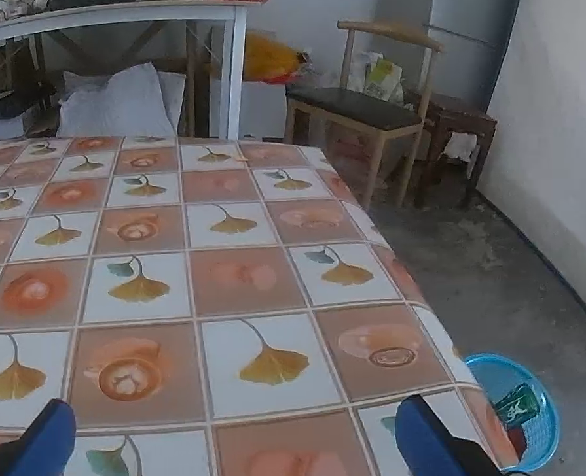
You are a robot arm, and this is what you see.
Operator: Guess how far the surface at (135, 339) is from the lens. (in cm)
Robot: Estimated at 28.2 centimetres.
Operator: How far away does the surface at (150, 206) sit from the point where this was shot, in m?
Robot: The camera is 0.458 metres from the surface at (150, 206).
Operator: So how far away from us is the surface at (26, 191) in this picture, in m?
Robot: The camera is 0.466 metres from the surface at (26, 191).
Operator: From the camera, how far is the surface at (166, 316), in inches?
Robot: Looks like 12.2 inches.
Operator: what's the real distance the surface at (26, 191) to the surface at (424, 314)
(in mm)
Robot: Around 519 millimetres.
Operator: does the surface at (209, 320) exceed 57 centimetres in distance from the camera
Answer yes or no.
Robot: No.
